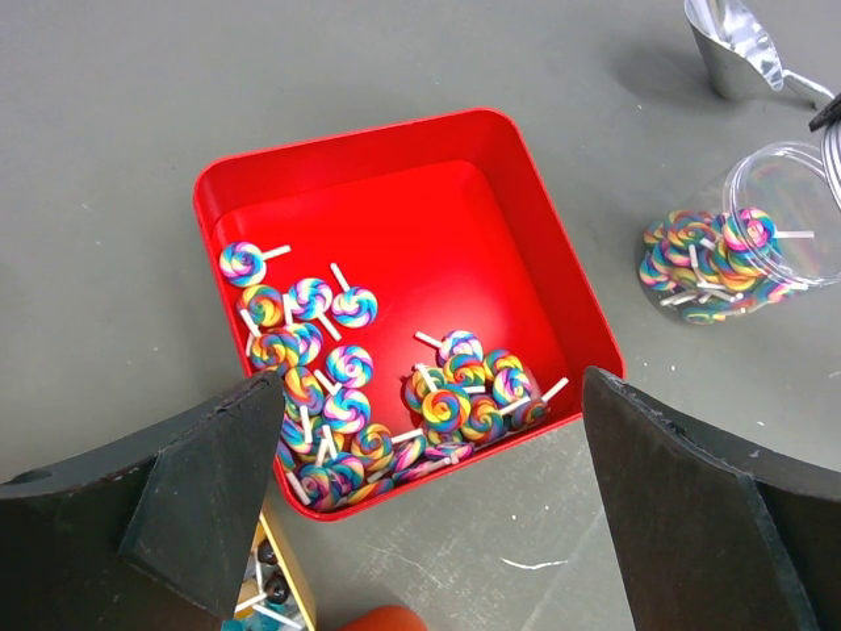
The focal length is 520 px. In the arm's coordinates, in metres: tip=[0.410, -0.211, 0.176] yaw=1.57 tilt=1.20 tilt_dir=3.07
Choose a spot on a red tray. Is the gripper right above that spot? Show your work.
Red tray: pixel (396, 212)
Going straight down, the gripper lands at: (388, 431)
Offset right in the picture ≈ 0.003 m
Offset up in the picture ≈ 0.139 m
Picture right, in the arm's axes = (cos(yaw), sin(yaw)) = (cos(1.57), sin(1.57)) = (0.001, 1.000)
Picture up, in the arm's axes = (-sin(yaw), cos(yaw)) = (-1.000, 0.001)
Move = offset right × picture right + offset up × picture up = 0.003 × (0.001, 1.000) + 0.139 × (-1.000, 0.001) = (-0.139, 0.003) m
Goal = tip + move = (0.410, -0.211) + (-0.139, 0.003) = (0.271, -0.208) m
Length of the move = √((-0.139)² + 0.003²) = 0.139 m
Lined up (within 0.02 m)? 0.139 ≥ 0.02, so no
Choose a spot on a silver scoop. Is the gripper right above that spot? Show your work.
Silver scoop: pixel (729, 54)
Going straight down, the gripper lands at: (388, 431)
Offset right in the picture ≈ 0.234 m
Offset up in the picture ≈ 0.262 m
Picture right, in the arm's axes = (cos(yaw), sin(yaw)) = (cos(1.57), sin(1.57)) = (0.001, 1.000)
Picture up, in the arm's axes = (-sin(yaw), cos(yaw)) = (-1.000, 0.001)
Move = offset right × picture right + offset up × picture up = 0.234 × (0.001, 1.000) + 0.262 × (-1.000, 0.001) = (-0.262, 0.234) m
Goal = tip + move = (0.410, -0.211) + (-0.262, 0.234) = (0.148, 0.023) m
Length of the move = √((-0.262)² + 0.234²) = 0.351 m
Lined up (within 0.02 m)? 0.351 ≥ 0.02, so no
